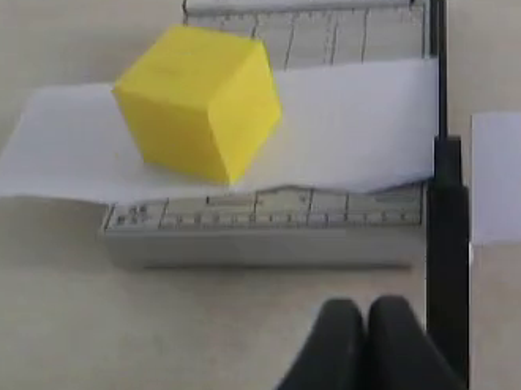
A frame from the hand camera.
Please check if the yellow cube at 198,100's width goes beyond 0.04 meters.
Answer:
Yes
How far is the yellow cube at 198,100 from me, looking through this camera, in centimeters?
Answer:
Close to 40.0 centimeters.
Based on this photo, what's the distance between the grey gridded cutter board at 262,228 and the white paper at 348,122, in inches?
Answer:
About 3.4 inches apart.
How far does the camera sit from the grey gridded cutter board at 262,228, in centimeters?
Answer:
Looks like 41.1 centimeters.
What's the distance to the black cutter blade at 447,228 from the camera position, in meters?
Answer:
0.357 meters or so.
